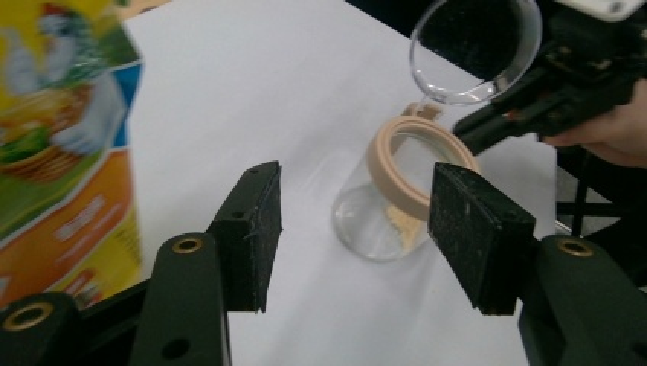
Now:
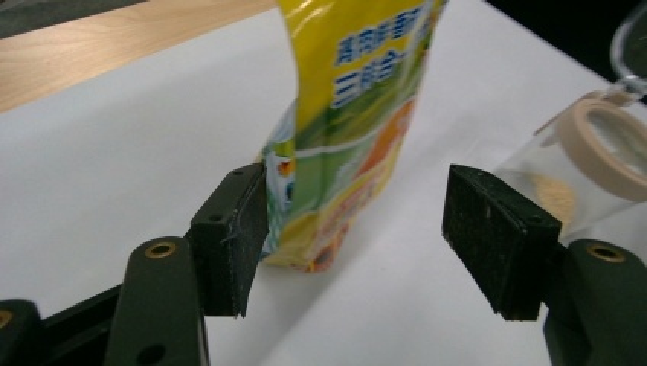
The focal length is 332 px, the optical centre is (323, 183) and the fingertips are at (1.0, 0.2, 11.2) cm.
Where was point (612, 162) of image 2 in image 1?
[406, 188]
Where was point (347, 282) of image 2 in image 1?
out of view
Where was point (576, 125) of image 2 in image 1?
[378, 151]
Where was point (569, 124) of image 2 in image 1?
[374, 149]
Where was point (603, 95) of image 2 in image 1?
[417, 108]
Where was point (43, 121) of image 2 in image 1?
out of view
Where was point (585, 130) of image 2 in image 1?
[384, 156]
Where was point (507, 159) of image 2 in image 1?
[349, 179]
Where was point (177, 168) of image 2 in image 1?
out of view
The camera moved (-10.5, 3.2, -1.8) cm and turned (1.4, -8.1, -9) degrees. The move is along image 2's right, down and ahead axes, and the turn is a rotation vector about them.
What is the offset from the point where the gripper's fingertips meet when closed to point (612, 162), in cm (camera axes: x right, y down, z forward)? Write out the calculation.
Match in image 1: (406, 188)
Lens distortion: small
Without the rotation = (406, 188) rotated by (-1.4, 8.1, 9) degrees = (455, 214)
Parallax in x = 455 - 612 = -157 px
Pixels from centre = 455 - 323 = 132 px
Depth = (focal length * move right - pixels from centre * move ahead) / parallax = (332 * (-10.5) - 132 * (-1.8)) / (-157) = (-3486 - (-237.6)) / (-157) = -3248.4 / (-157) = 20.7 cm
Right of the camera ~ 18.2 cm
Down from the camera ~ -1.3 cm
From the fingertips = (right, down, depth) - fingertips = (18.2, -1.3, 20.7) - (1.0, 0.2, 11.2) = (17.2, -1.5, 9.5) cm
Would closing now pinch that exact spot? no
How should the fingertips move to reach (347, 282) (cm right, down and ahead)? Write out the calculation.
Match in image 1: out of view, so can't triangulate
Depth by eye ~ 21.5 cm
Right of the camera = (x - centre x) * depth / focal length = (347 - 323) * 21.5 / 332 = 1.6 cm
Down from the camera = (y - centre y) * depth / focal length = (282 - 183) * 21.5 / 332 = 6.4 cm
From the fingertips = (right, down, depth) - fingertips = (1.6, 6.4, 21.5) - (1.0, 0.2, 11.2) = (0.6, 6.2, 10.3) cm
Would closing now pinch that exact spot? no
